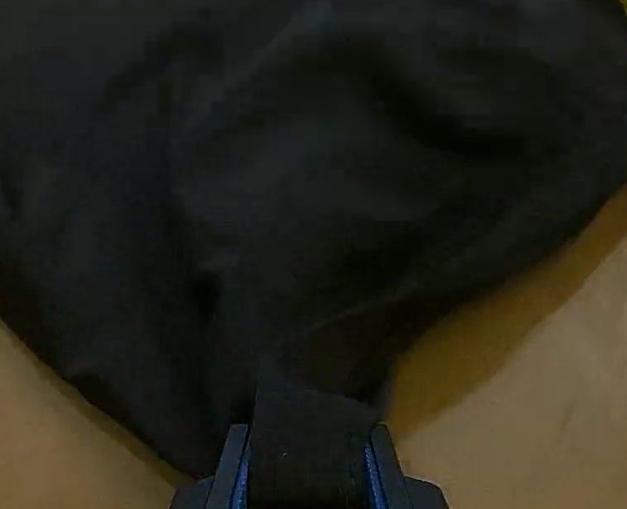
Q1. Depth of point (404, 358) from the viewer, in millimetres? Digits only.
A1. 178

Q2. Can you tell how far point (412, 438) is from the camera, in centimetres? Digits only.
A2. 16.4

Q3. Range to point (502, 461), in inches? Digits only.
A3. 6.3

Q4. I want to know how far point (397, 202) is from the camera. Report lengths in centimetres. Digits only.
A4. 18.1

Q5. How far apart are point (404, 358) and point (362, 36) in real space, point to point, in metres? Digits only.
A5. 0.143

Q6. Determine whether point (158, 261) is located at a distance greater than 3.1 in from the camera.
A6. yes

